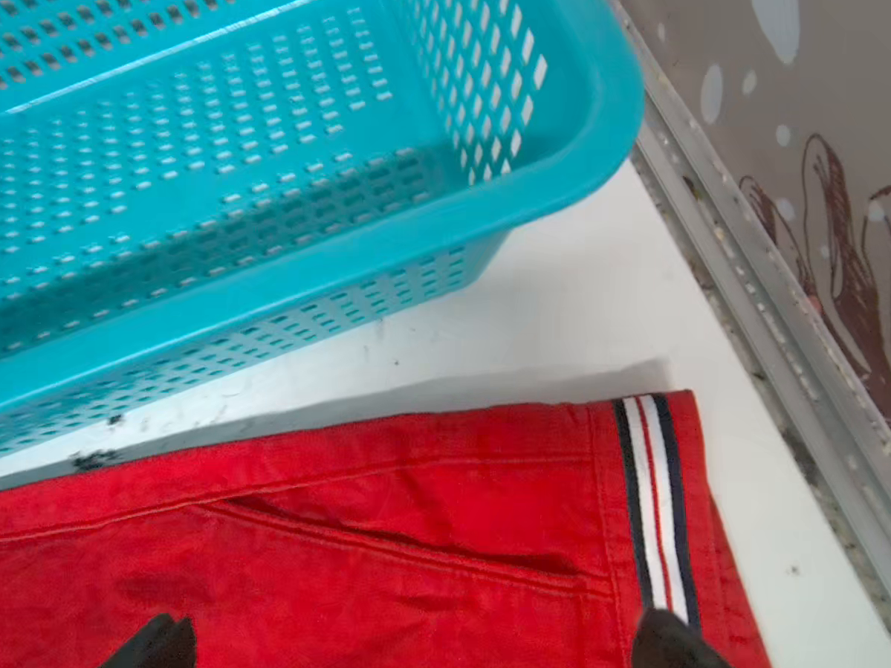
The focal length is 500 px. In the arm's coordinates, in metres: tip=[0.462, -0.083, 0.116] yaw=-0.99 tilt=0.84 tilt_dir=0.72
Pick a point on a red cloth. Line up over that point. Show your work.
Red cloth: pixel (400, 572)
Spot straight below the gripper: (450, 594)
Gap right in the picture ≈ -0.018 m
Gap up in the picture ≈ 0.007 m
Picture right, in the arm's axes = (cos(yaw), sin(yaw)) = (cos(-0.99), sin(-0.99)) = (0.549, -0.836)
Picture up, in the arm's axes = (-sin(yaw), cos(yaw)) = (0.836, 0.549)
Move = gap right · picture right + gap up · picture up = -0.018 · (0.549, -0.836) + 0.007 · (0.836, 0.549) = (-0.004, 0.019) m
Target = tip + move = (0.462, -0.083) + (-0.004, 0.019) = (0.458, -0.064) m
Length of the move = √((-0.004)² + 0.019²) = 0.019 m
Already lined up (within 0.02 m)? 0.019 < 0.02, so yes
